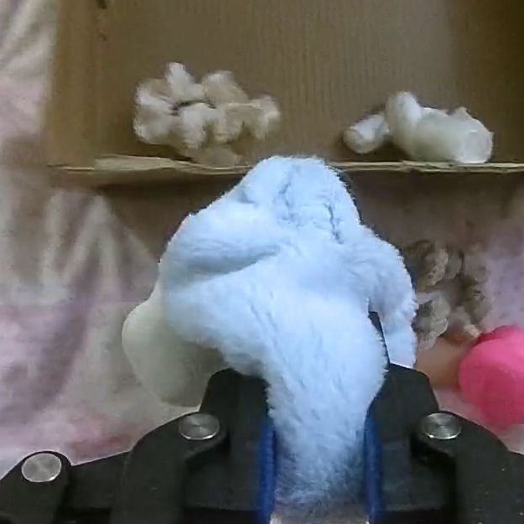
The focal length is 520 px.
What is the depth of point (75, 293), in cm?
20.9
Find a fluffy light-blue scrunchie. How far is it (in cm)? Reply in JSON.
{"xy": [290, 292], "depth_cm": 9.7}
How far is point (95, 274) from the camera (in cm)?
21.5
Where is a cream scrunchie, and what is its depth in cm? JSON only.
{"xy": [202, 116], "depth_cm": 23.4}
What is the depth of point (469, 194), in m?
0.28
